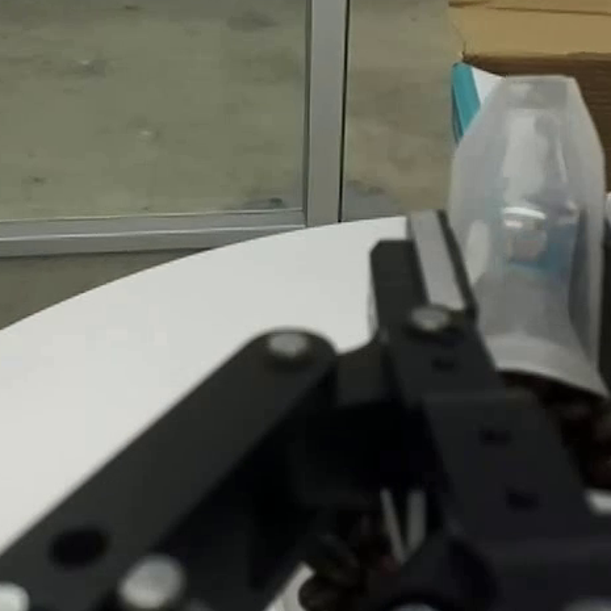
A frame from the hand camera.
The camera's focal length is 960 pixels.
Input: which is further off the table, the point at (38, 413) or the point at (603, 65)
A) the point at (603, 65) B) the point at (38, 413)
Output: A) the point at (603, 65)
